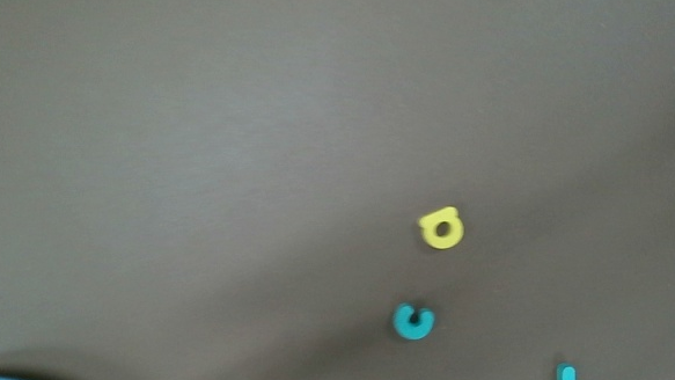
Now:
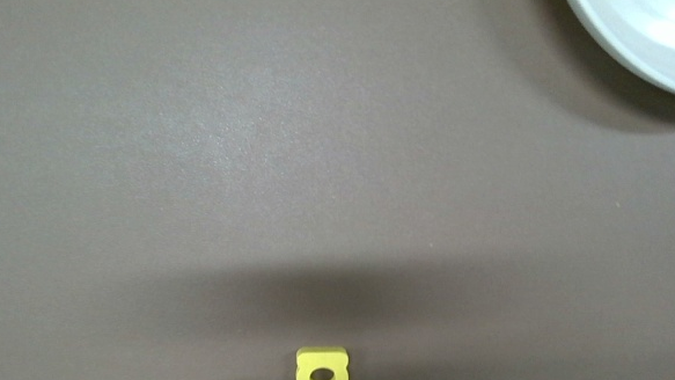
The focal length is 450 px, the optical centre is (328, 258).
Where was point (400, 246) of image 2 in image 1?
[459, 116]
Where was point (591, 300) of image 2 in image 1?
[610, 99]
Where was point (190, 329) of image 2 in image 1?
[341, 231]
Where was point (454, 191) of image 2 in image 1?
[482, 62]
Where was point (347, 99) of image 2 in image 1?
[385, 29]
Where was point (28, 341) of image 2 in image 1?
[240, 282]
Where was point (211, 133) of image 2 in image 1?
[304, 92]
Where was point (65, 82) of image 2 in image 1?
[198, 99]
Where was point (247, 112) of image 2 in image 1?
[322, 68]
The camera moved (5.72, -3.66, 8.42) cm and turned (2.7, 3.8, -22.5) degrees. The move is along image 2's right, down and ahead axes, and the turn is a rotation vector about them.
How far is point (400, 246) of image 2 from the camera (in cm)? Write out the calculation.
In image 1: (459, 116)
Lens distortion: small
With the camera's turn undone = (459, 116) rotated by (-2.7, -3.8, 22.5) degrees = (465, 194)
Disparity in x = 465 - 400 = 65 px
Pixels from centre = 465 - 328 = 137 px
Depth = (focal length * move right - pixels from centre * move ahead) / disparity = (450 * 5.72 - 137 * 8.42) / 65 = (2574 - 1153.54) / 65 = 1420.46 / 65 = 21.9 cm
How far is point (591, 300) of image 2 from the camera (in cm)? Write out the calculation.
In image 1: (610, 99)
Lens distortion: small
With the camera's turn undone = (610, 99) rotated by (-2.7, -3.8, 22.5) degrees = (601, 236)
Disparity in y = 236 - 300 = -64 px
Pixels from centre = 236 - 258 = -22 px
Depth = (focal length * move down - pixels from centre * move ahead) / disparity = (450 * (-3.66) - (-22) * 8.42) / (-64) = (-1647 - (-185.24)) / (-64) = -1461.76 / (-64) = 22.8 cm
